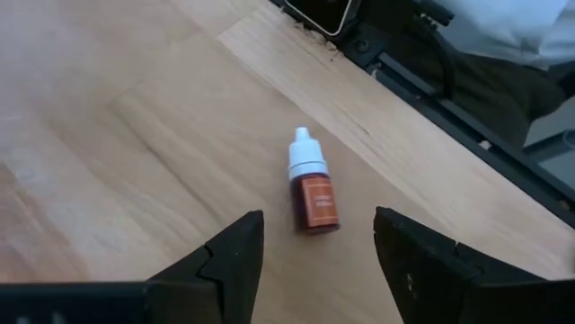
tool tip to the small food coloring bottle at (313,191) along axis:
1.2 cm
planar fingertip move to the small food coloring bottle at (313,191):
0.1 cm left, 0.4 cm up
